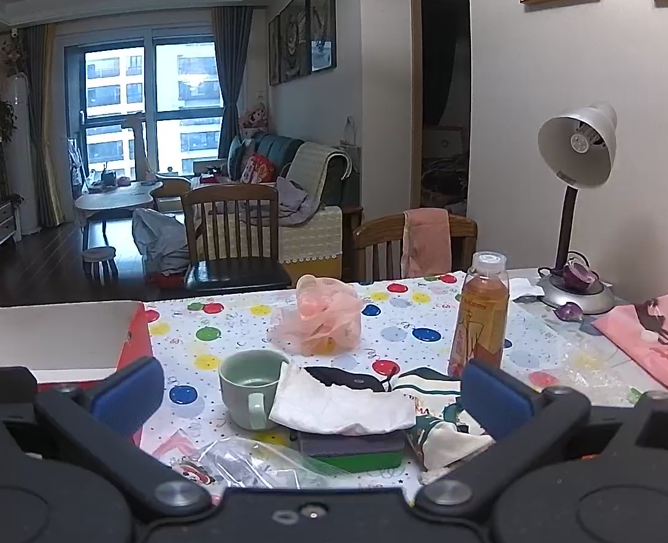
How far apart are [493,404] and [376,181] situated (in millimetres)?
2347

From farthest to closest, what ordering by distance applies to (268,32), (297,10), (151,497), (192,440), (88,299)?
(268,32) > (297,10) > (88,299) > (192,440) > (151,497)

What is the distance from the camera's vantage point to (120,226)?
159.40 inches

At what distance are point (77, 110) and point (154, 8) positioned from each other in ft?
4.868

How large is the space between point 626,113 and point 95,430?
1065 mm

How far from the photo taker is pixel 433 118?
483.0 centimetres

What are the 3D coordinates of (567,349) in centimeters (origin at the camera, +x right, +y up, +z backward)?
(37.5, -12.7, -66.3)

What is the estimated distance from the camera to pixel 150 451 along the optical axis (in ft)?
1.501

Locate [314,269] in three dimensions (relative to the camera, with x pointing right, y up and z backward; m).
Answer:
(-0.094, 0.012, -2.276)

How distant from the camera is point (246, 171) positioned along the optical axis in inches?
146.89

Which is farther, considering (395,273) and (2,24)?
(2,24)

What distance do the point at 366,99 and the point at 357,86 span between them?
0.355ft

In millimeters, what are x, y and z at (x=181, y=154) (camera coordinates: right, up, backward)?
(-1724, 1315, -4871)

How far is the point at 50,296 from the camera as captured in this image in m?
2.643

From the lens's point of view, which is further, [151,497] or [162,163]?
[162,163]

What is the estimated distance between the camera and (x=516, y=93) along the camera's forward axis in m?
1.146

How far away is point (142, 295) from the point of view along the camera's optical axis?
8.897ft

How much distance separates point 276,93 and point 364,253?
335.5 cm

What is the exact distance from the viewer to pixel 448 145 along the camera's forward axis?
193.38 inches

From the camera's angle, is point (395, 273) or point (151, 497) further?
point (395, 273)

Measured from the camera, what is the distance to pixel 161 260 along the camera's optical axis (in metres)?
2.653

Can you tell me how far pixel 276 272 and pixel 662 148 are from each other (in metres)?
1.487

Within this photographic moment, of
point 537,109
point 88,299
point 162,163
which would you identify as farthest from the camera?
point 162,163
